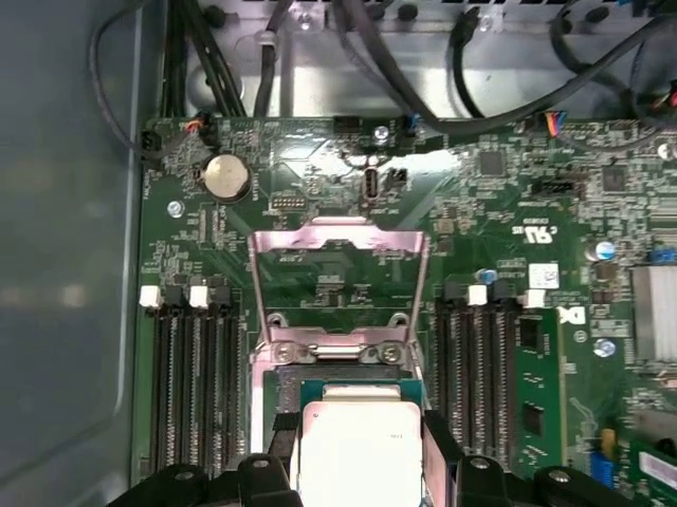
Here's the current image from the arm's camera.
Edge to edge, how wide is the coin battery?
around 2.2 cm
